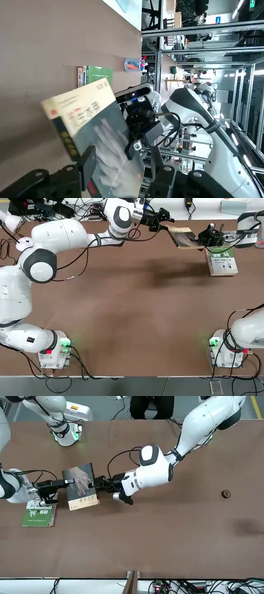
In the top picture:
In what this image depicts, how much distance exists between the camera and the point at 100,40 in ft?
2.339

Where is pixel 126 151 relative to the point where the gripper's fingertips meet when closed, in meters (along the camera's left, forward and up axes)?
(0.005, 0.172, -0.052)

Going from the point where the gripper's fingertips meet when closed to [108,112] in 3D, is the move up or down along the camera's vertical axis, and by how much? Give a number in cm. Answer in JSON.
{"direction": "up", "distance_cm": 3.0}

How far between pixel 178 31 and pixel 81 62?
2.394ft

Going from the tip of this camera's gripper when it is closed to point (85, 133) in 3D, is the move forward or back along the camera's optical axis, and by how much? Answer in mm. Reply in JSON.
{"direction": "forward", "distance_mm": 83}

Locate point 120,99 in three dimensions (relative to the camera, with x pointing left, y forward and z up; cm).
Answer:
(3.1, 39.2, 0.5)

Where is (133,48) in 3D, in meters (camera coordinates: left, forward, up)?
(-0.007, 1.065, 0.355)

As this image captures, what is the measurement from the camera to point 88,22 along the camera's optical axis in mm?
626

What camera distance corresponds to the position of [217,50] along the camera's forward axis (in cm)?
158.4

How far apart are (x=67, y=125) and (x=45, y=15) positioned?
40.5 cm

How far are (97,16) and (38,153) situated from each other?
0.573 meters

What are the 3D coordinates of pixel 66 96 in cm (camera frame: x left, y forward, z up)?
(9.4, 22.6, 0.7)

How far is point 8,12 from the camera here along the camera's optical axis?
1.220ft

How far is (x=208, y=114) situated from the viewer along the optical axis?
486mm

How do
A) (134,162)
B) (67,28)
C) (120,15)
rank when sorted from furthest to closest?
(120,15), (67,28), (134,162)

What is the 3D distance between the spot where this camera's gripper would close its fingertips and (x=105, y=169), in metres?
0.124

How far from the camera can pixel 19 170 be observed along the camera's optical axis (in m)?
0.420

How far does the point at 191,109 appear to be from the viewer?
0.482m

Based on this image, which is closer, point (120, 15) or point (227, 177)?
point (227, 177)

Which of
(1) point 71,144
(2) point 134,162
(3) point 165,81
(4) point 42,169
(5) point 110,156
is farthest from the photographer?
(3) point 165,81

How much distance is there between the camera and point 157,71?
1799 millimetres

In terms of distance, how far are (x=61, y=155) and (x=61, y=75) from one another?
27.4 cm

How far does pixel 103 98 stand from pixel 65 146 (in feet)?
0.370

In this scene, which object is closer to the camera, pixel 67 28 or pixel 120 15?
pixel 67 28

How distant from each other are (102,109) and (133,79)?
833mm

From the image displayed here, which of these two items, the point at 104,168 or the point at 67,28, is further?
the point at 67,28

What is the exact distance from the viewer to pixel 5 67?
37.5 cm
